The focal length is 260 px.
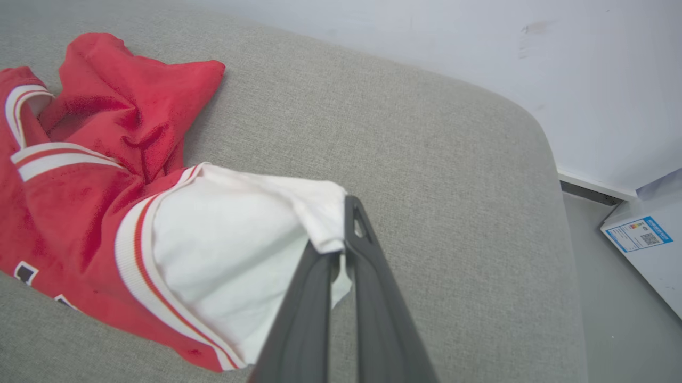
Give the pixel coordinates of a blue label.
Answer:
(640,233)

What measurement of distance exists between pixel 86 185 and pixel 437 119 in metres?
0.306

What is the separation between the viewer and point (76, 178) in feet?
0.443

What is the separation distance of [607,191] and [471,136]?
2.226ft

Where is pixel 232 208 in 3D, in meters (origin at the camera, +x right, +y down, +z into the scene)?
(-0.046, 0.008, 0.110)

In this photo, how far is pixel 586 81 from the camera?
1.515ft

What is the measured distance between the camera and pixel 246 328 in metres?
0.131

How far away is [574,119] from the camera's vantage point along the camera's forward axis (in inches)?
20.93

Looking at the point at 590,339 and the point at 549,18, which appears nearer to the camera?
the point at 549,18

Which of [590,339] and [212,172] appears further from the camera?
[590,339]

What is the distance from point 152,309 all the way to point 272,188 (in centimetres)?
8.1

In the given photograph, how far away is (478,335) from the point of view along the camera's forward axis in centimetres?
19.4

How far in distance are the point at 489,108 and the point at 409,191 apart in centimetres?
18.4

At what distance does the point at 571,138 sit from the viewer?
56.9cm

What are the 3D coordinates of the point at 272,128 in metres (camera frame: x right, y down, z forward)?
(-0.065, -0.058, 0.250)

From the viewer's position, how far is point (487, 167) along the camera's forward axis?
0.273 meters

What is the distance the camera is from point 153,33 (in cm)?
30.2

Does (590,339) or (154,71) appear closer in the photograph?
(154,71)
